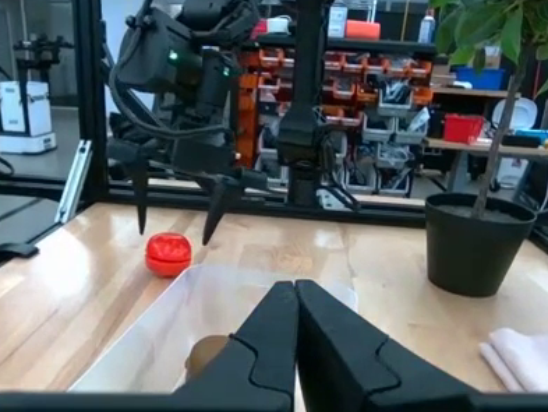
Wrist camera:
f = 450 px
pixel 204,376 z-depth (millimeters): 60
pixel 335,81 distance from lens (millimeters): 2222
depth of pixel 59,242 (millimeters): 593
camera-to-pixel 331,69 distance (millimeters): 2209
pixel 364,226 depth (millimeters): 741
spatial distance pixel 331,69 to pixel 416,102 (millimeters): 436
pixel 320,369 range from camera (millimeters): 78
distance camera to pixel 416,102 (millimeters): 2200
